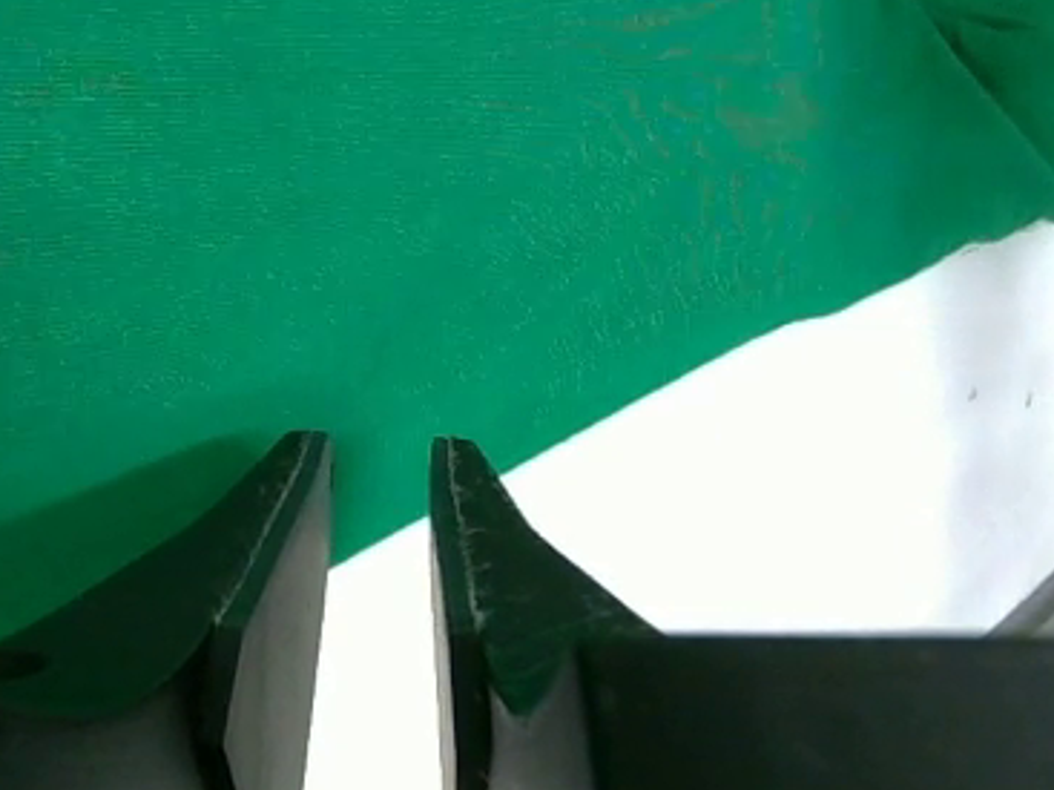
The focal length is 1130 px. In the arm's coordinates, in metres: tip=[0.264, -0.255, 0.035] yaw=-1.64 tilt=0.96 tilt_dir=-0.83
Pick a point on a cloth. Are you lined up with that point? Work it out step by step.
Cloth: pixel (84, 64)
Spot straight below the gripper: (281, 425)
Error right in the picture ≈ -0.028 m
Error up in the picture ≈ 0.051 m
Picture right, in the arm's axes = (cos(yaw), sin(yaw)) = (cos(-1.64), sin(-1.64)) = (-0.069, -0.998)
Picture up, in the arm's axes = (-sin(yaw), cos(yaw)) = (0.998, -0.069)
Move = error right × picture right + error up × picture up = -0.028 × (-0.069, -0.998) + 0.051 × (0.998, -0.069) = (0.053, 0.024) m
New position = tip + move = (0.264, -0.255) + (0.053, 0.024) = (0.317, -0.231) m
Distance to move = √(0.053² + 0.024²) = 0.058 m
Lined up (within 0.02 m)? 0.058 ≥ 0.02, so no
